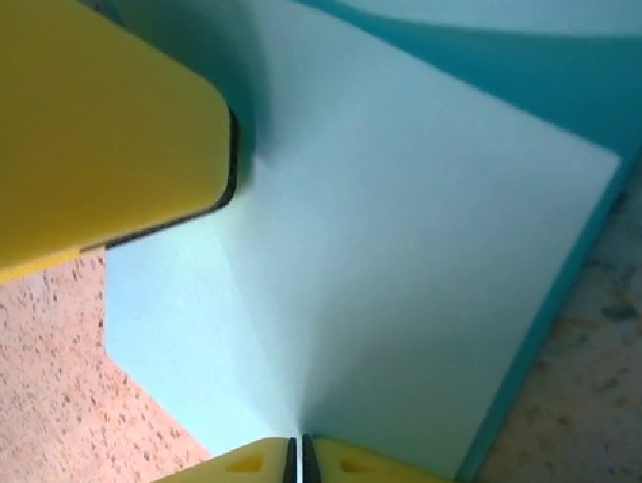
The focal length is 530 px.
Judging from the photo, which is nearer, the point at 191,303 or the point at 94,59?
the point at 94,59

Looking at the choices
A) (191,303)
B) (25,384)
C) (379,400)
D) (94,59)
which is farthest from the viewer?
(25,384)

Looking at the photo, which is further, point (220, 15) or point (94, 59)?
point (220, 15)

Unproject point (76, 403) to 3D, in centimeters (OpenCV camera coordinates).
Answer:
(-7.8, 5.2, 16.2)

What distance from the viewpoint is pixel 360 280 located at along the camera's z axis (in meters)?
0.076

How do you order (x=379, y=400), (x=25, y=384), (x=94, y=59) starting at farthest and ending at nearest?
1. (x=25, y=384)
2. (x=379, y=400)
3. (x=94, y=59)

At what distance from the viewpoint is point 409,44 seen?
6.3cm

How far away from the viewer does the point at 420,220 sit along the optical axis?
68 millimetres

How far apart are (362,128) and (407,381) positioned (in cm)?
3.5

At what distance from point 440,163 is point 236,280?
0.148ft

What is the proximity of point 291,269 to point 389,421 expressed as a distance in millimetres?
28

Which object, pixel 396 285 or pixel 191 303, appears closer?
pixel 396 285

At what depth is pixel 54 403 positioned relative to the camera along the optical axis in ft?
0.577

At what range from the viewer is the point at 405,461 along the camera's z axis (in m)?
0.077

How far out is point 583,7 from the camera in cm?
5.2

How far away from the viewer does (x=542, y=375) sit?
0.064 meters

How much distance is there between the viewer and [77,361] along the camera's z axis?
0.153 meters

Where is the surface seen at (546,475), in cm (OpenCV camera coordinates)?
(2.8, 2.9, 6.6)

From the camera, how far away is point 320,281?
81mm

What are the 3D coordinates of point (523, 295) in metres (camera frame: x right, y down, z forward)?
(0.023, 0.006, 0.062)

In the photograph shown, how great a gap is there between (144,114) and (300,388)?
52 mm

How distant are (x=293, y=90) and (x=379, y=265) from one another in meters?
0.027
